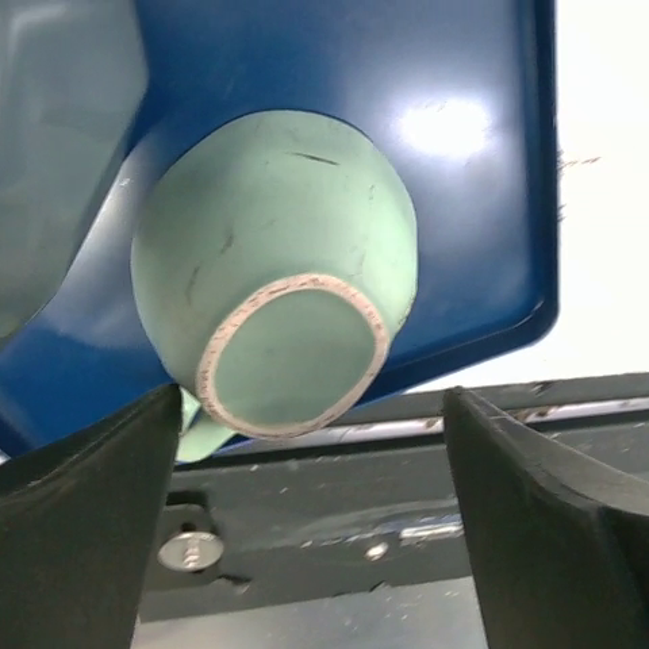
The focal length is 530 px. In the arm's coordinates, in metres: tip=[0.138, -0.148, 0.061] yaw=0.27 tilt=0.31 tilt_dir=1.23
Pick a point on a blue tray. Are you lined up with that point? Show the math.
Blue tray: pixel (445, 80)
Going straight down, the gripper lands at: (290, 303)
Error right in the picture ≈ 0.049 m
Error up in the picture ≈ 0.073 m
Picture right, in the arm's axes = (cos(yaw), sin(yaw)) = (cos(0.27), sin(0.27)) = (0.964, 0.267)
Picture up, in the arm's axes = (-sin(yaw), cos(yaw)) = (-0.267, 0.964)
Move = error right × picture right + error up × picture up = 0.049 × (0.964, 0.267) + 0.073 × (-0.267, 0.964) = (0.028, 0.083) m
Goal = tip + move = (0.138, -0.148) + (0.028, 0.083) = (0.166, -0.065) m
Distance to move = √(0.028² + 0.083²) = 0.088 m
Lined up (within 0.02 m)? 0.088 ≥ 0.02, so no
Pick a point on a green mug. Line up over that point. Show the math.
Green mug: pixel (273, 246)
Going straight down, the gripper lands at: (290, 303)
Error right in the picture ≈ -0.007 m
Error up in the picture ≈ 0.051 m
Picture right, in the arm's axes = (cos(yaw), sin(yaw)) = (cos(0.27), sin(0.27)) = (0.964, 0.267)
Picture up, in the arm's axes = (-sin(yaw), cos(yaw)) = (-0.267, 0.964)
Move = error right × picture right + error up × picture up = -0.007 × (0.964, 0.267) + 0.051 × (-0.267, 0.964) = (-0.020, 0.047) m
Goal = tip + move = (0.138, -0.148) + (-0.020, 0.047) = (0.118, -0.101) m
Distance to move = √((-0.020)² + 0.047²) = 0.051 m
Already lined up (within 0.02 m)? 0.051 ≥ 0.02, so no
